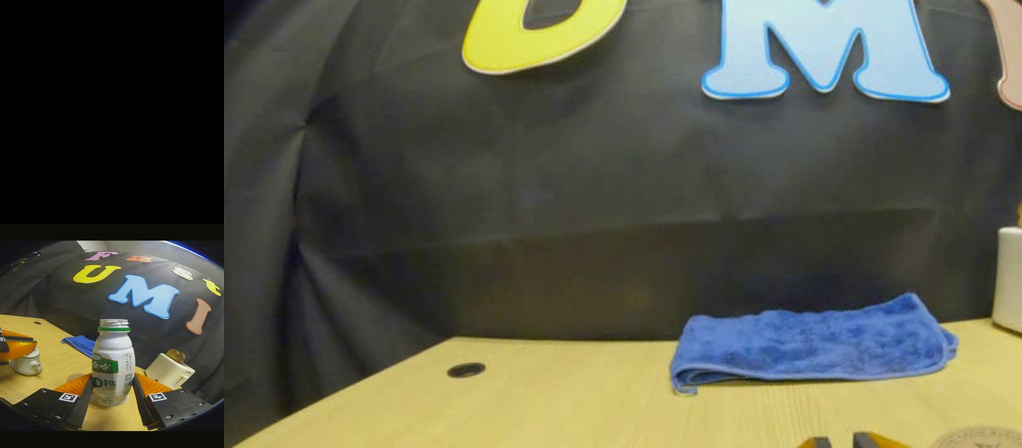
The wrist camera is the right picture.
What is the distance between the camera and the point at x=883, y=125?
489 mm
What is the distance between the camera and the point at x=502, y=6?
662 mm
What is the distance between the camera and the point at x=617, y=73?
607 mm
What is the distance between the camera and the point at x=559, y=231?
617 mm
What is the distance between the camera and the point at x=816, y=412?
295 mm
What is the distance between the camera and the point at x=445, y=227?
666 mm
